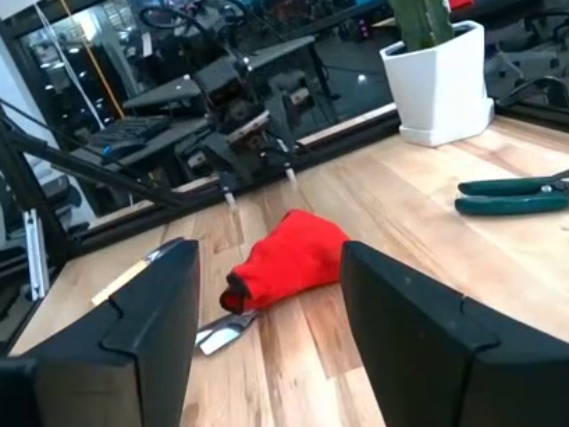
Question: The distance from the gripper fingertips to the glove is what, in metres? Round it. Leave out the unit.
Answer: 0.32

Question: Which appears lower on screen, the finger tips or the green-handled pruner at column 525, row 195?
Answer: the finger tips

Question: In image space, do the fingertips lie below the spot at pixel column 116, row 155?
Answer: yes

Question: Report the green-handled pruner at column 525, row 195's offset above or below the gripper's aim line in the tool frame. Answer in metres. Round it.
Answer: down by 0.11

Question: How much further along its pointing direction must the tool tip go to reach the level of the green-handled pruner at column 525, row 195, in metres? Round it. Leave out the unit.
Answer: 0.30

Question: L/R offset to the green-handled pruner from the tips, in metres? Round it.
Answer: right by 0.26

